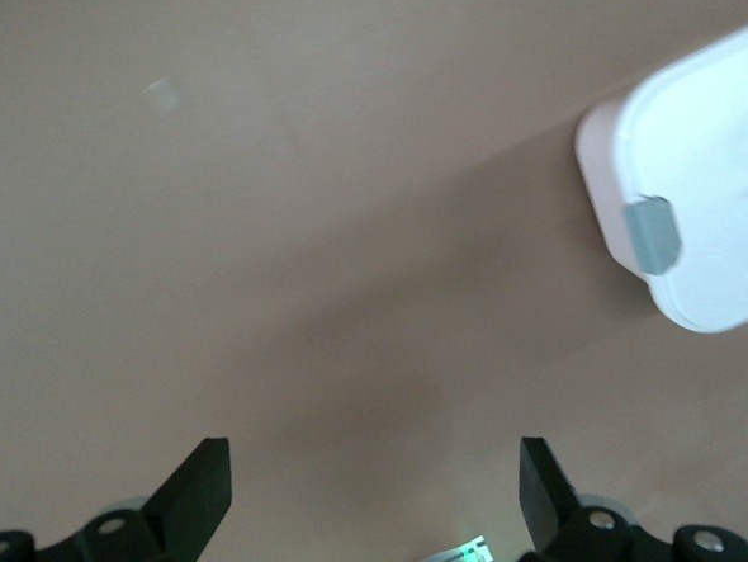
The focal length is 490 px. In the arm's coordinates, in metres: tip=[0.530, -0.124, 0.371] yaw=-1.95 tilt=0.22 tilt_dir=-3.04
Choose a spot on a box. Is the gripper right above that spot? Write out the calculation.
Box: pixel (708, 196)
Spot straight below the gripper: (359, 223)
Gap right in the image ≈ 0.285 m
Gap up in the image ≈ 0.041 m
Image right, in the arm's axes = (cos(yaw), sin(yaw)) = (cos(-1.95), sin(-1.95)) = (-0.370, -0.929)
Image up, in the arm's axes = (-sin(yaw), cos(yaw)) = (0.929, -0.370)
Move = gap right × image right + gap up × image up = 0.285 × (-0.370, -0.929) + 0.041 × (0.929, -0.370) = (-0.067, -0.280) m
Goal = tip + move = (0.530, -0.124) + (-0.067, -0.280) = (0.463, -0.404) m
Length of the move = √((-0.067)² + (-0.280)²) = 0.288 m
Lined up (within 0.02 m)? 0.288 ≥ 0.02, so no
